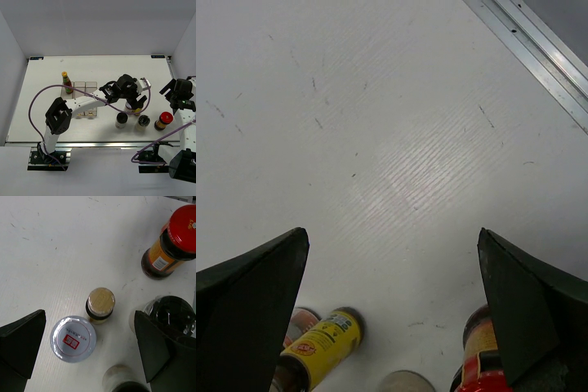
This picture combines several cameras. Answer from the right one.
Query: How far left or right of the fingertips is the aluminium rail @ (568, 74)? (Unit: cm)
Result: 15.8 centimeters right
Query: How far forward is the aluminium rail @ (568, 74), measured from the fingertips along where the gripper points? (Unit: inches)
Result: 7.9 inches
